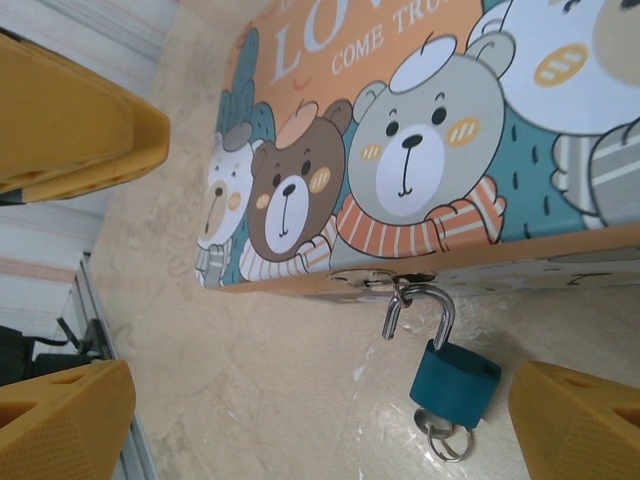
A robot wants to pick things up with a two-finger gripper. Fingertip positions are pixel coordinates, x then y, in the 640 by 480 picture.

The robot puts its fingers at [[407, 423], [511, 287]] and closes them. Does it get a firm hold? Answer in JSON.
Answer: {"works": true}

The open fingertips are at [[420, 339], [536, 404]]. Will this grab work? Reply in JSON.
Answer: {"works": true}

